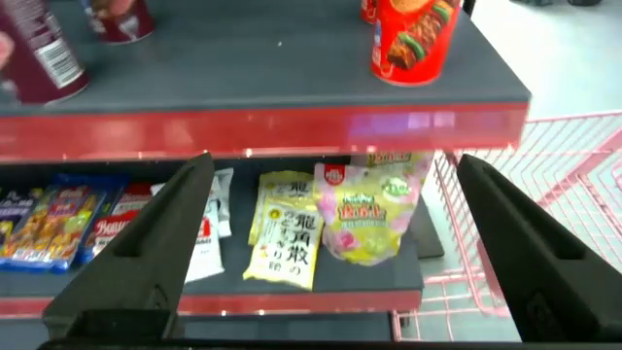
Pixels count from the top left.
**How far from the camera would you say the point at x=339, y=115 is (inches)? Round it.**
11 inches, roughly.

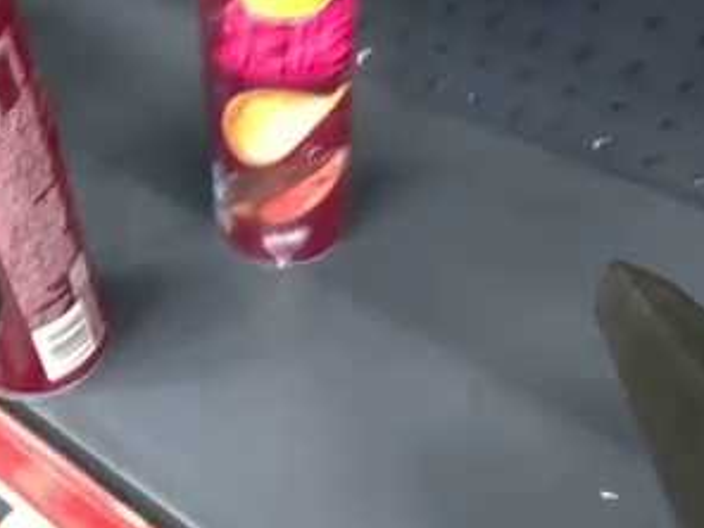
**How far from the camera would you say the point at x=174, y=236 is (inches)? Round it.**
15 inches, roughly.

